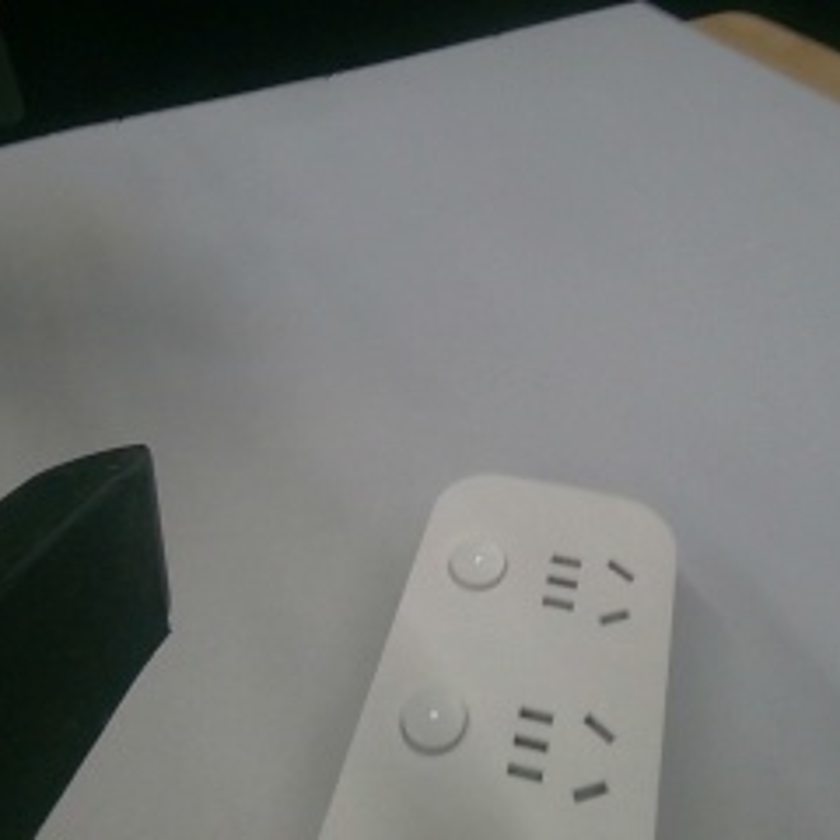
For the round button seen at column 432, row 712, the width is 0.014 m.
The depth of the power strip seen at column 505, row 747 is 0.168 m.
